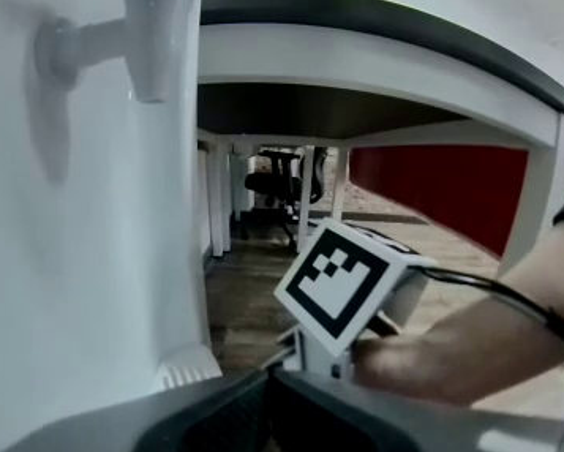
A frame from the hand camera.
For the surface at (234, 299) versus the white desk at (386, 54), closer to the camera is the white desk at (386, 54).
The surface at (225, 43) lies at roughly 179 mm from the camera.
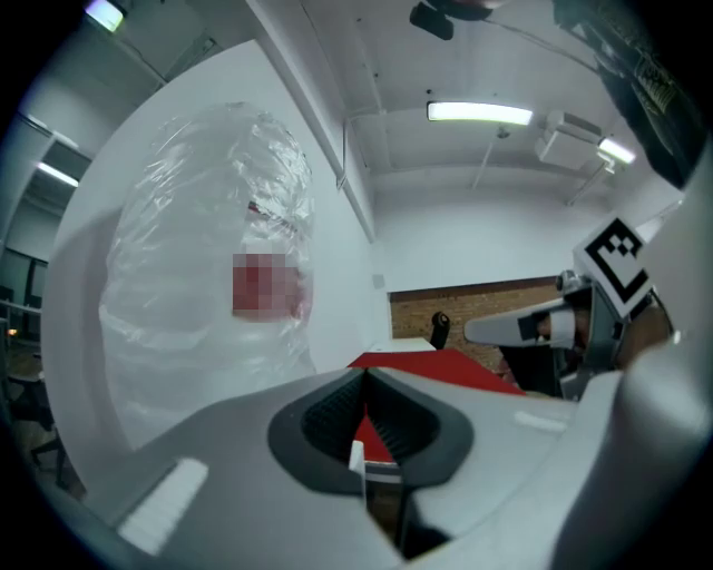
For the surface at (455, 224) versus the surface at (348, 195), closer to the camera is the surface at (348, 195).
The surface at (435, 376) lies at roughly 674 mm from the camera.
